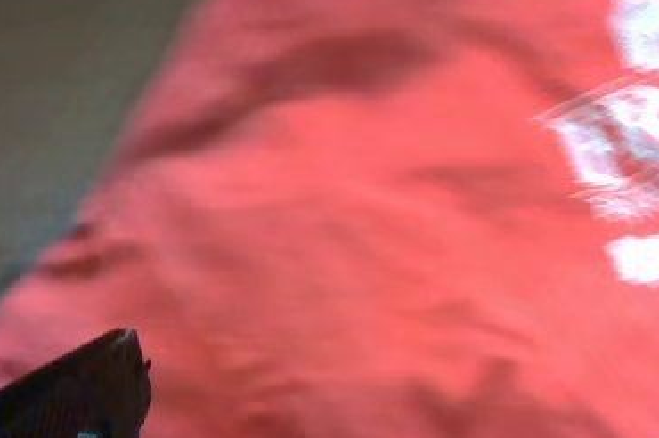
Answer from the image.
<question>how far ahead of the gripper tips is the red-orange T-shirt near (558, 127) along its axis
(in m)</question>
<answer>0.108 m</answer>
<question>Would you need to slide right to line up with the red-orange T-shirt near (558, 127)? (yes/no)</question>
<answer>Yes</answer>
